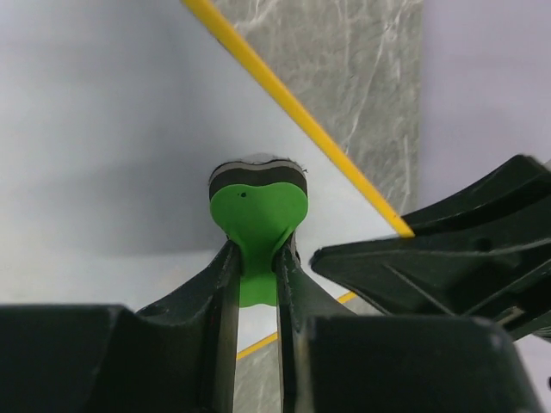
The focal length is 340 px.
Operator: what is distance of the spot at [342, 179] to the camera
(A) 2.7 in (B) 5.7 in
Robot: (B)
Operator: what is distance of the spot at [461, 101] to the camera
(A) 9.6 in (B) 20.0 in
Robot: (B)
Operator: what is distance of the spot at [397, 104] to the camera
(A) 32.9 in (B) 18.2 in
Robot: (B)
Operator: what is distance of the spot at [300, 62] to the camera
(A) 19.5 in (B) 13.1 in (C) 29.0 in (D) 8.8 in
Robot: (B)
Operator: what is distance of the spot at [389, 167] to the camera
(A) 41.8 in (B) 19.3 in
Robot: (B)
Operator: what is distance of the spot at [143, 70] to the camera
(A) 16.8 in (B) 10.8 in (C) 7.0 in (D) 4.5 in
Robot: (D)
